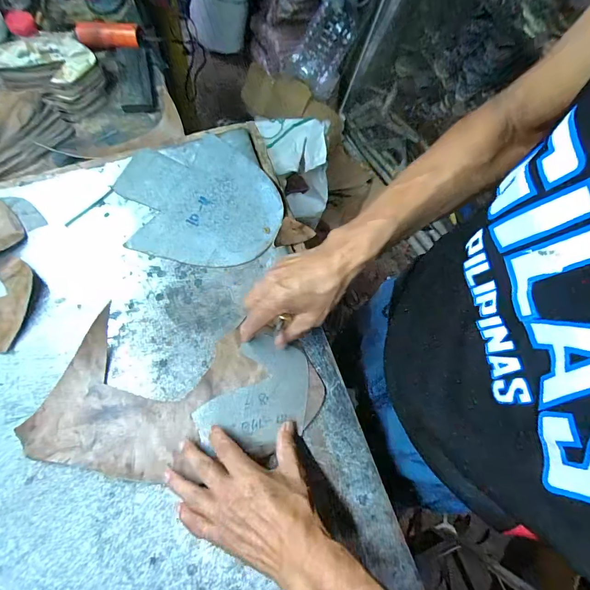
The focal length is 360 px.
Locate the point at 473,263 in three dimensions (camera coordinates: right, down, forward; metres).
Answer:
(0.136, -0.024, 0.273)

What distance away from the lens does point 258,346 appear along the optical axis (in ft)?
1.424

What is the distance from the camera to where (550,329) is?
0.733ft

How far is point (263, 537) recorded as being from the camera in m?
0.303

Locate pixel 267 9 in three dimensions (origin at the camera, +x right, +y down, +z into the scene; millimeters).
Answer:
(-136, -1401, 1757)

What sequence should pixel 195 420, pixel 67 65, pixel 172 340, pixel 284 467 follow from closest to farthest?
pixel 284 467 → pixel 195 420 → pixel 172 340 → pixel 67 65

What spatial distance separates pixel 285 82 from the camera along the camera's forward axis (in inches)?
67.66

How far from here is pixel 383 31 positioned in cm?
149.1

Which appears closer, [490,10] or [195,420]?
[195,420]

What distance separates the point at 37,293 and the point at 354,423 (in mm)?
421

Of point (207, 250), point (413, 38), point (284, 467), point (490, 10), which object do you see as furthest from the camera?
point (413, 38)

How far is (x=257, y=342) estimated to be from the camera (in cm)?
43.5

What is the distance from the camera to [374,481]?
0.394 m

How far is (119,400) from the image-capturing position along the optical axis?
0.410m

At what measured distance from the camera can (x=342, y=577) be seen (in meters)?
0.271

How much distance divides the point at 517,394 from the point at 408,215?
19.4 centimetres

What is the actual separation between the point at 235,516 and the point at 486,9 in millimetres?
1565

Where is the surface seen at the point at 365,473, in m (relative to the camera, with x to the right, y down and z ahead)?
(0.078, 0.198, 0.397)

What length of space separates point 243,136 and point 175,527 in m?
0.520

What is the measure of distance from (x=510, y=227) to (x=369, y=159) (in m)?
1.571

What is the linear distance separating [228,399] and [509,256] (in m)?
0.317

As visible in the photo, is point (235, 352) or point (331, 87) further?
point (331, 87)

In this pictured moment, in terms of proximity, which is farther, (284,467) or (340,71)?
(340,71)
